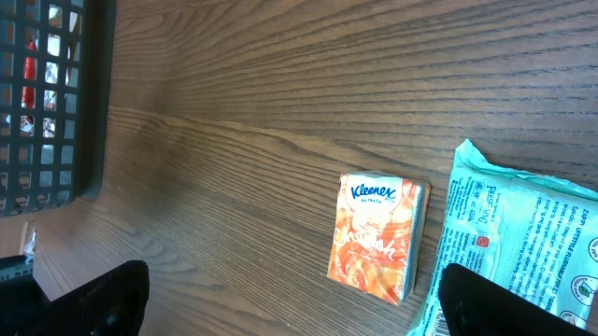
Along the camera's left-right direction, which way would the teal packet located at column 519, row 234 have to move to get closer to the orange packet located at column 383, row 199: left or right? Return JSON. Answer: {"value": "left"}
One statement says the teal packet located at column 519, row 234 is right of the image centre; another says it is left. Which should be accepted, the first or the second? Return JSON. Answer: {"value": "the first"}
